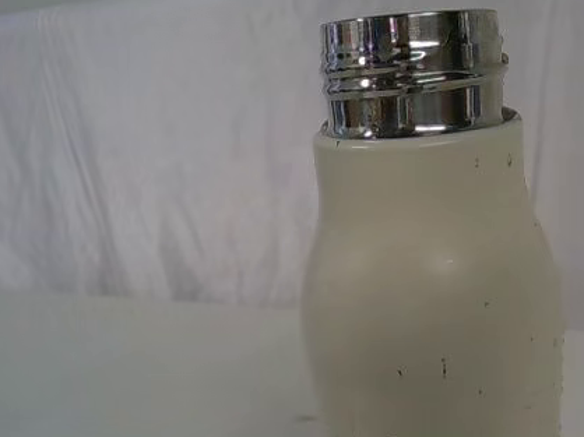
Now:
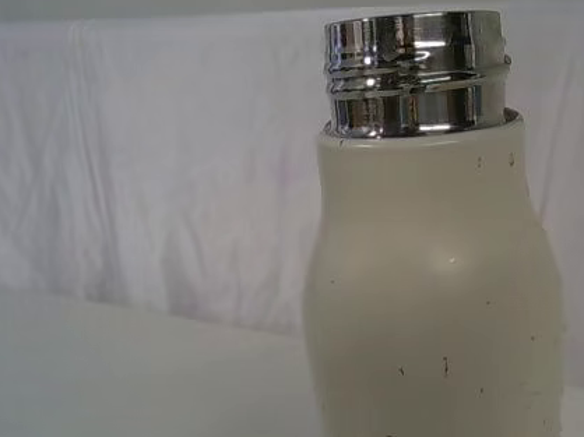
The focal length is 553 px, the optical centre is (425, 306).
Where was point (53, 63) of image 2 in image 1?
[27, 55]
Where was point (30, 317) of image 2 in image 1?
[33, 316]
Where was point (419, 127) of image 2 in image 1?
moved
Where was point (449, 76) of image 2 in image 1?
moved
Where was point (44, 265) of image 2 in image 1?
[42, 265]
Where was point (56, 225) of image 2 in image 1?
[50, 222]
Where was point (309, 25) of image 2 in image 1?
out of view
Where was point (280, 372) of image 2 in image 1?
[285, 344]
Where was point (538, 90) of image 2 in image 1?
[522, 28]
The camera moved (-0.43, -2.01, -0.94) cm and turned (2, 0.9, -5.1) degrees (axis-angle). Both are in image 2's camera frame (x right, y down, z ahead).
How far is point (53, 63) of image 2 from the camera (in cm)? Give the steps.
In image 1: (27, 55)
Lens distortion: small
Corrected for the turn = (27, 55) rotated by (-2, -0.9, 5.1) degrees = (43, 41)
Disparity in y = 41 − 63 = -22 px
Pixels from centre = 41 − 306 = -265 px
Depth = (focal length × move down − pixels from centre × move ahead) ÷ disparity = (553 × (-2.01) − (-265) × (-0.94)) ÷ (-22) = (-1111.53 − 249.1) ÷ (-22) = -1360.63 ÷ (-22) = 61.8 cm
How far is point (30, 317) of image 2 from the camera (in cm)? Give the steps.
In image 1: (33, 316)
Lens distortion: too large to triangulate
Depth by eye ≈ 62.1 cm
